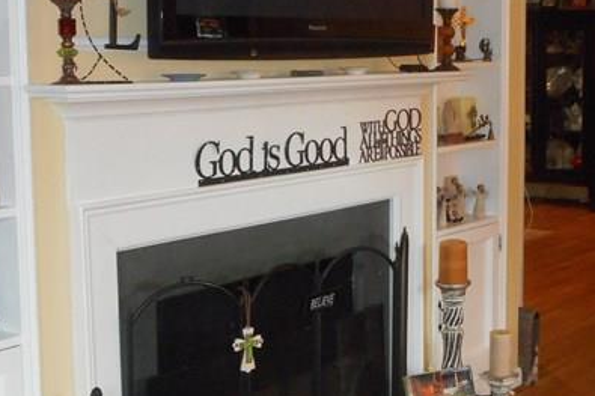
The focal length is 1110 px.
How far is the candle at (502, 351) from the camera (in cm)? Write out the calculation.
Edge pixels: (505, 328), (501, 380)
Actual span ≈ 17.8 cm
Apparent span = √((505 - 501)² + (380 - 328)²) = 52 px
Distance = focal length · actual span / apparent span = 1110 · 17.8 / 52 = 380.0 cm
